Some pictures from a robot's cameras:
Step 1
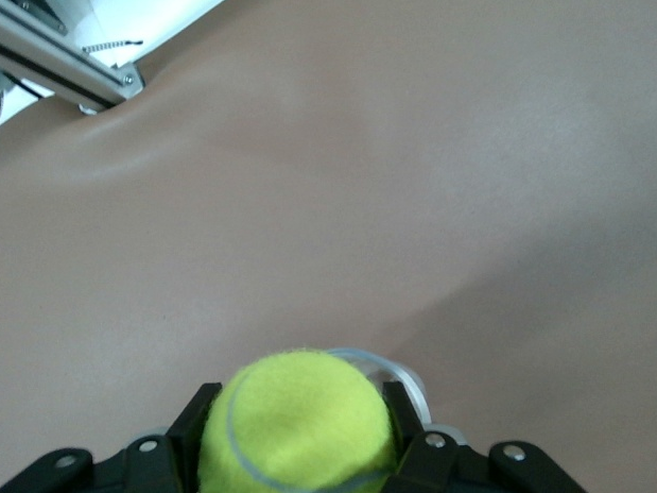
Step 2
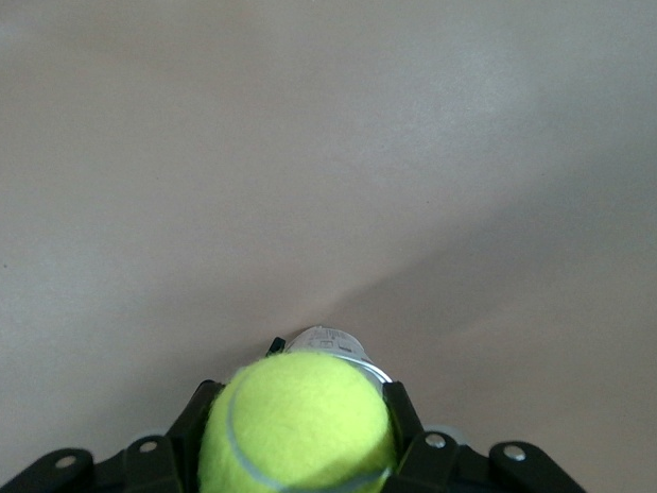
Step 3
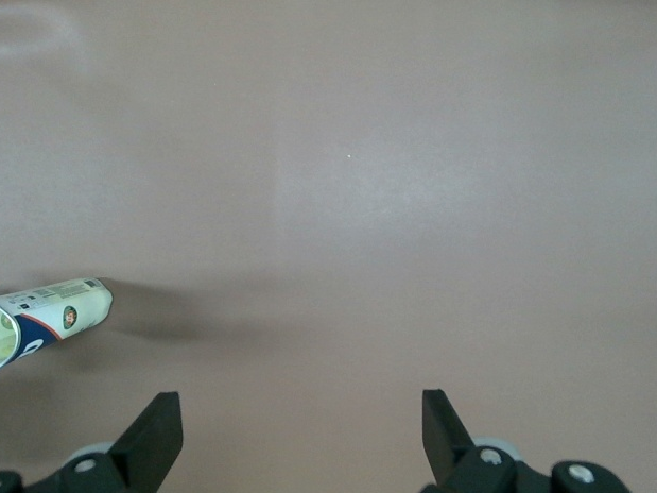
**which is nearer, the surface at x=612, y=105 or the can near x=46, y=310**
the can near x=46, y=310

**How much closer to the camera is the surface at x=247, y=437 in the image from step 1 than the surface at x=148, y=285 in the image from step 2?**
25 cm

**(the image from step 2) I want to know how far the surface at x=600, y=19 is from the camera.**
36 cm

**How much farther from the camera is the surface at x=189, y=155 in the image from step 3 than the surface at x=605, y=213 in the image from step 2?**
24 cm

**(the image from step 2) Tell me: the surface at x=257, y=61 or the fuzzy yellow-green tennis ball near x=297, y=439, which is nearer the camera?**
the fuzzy yellow-green tennis ball near x=297, y=439

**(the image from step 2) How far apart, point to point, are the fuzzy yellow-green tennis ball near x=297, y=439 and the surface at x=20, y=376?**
37 cm

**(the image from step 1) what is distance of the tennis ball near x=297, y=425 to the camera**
11 cm

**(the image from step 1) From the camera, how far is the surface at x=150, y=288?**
45 cm

